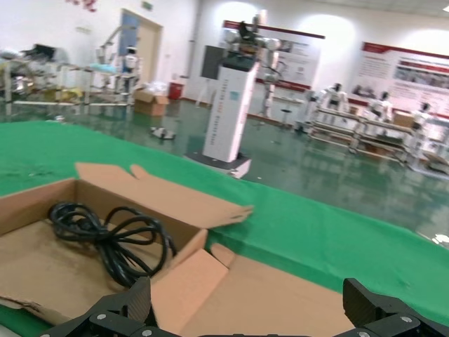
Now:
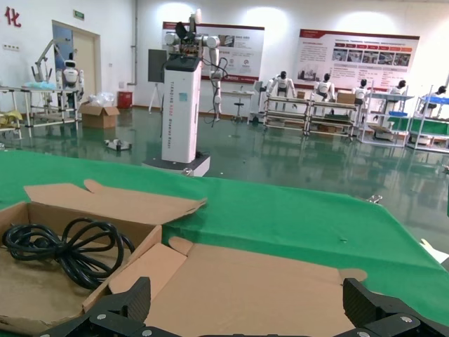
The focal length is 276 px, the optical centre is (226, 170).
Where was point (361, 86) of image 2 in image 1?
[422, 110]
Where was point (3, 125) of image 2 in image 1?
[64, 99]
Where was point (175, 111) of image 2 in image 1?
[223, 109]
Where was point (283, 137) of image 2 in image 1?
[327, 151]
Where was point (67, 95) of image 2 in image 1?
[124, 79]
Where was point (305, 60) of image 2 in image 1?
[364, 75]
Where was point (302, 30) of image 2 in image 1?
[365, 43]
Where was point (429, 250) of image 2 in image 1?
out of view
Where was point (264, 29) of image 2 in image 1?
[324, 38]
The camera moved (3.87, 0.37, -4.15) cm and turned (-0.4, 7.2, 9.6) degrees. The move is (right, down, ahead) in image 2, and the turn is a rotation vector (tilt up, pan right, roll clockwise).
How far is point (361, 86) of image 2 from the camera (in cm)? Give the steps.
In image 1: (422, 110)
Lens distortion: small
With the camera's turn undone = (422, 110) rotated by (0.4, -7.2, -9.6) degrees = (363, 86)
Shift in x = 363 - 361 = 2 px, too small to triangulate
Estimated depth ≈ 610.9 cm
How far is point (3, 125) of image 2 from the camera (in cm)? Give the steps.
In image 1: (64, 99)
Lens distortion: small
With the camera's turn undone = (64, 99) rotated by (0.4, -7.2, -9.6) degrees = (2, 124)
Shift in x = 2 - 3 = -1 px, too small to triangulate
Estimated depth ≈ 388.3 cm
